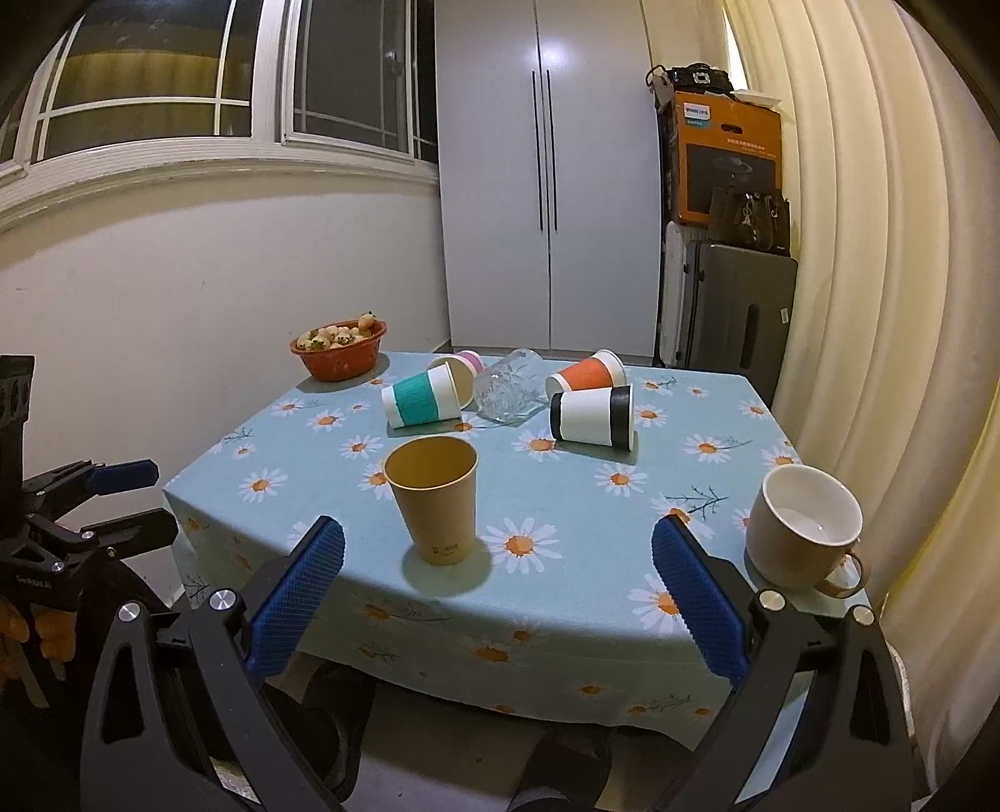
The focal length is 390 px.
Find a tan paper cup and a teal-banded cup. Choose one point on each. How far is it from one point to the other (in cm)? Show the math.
Tan paper cup: at (432, 472), depth ≈ 30.4 cm
Teal-banded cup: at (422, 398), depth ≈ 45.9 cm
Gap across the image ≈ 7.6 cm
Depth gap = 45.9 - 30.4 = 15.5 cm
Total distance = √(gap across the image² + depth gap²) = √(7.6² + 15.5²) = 17.3 cm
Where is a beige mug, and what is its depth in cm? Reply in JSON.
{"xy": [797, 511], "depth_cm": 26.3}
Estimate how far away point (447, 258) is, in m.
1.73
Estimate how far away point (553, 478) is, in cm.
38.4
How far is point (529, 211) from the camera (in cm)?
153.0
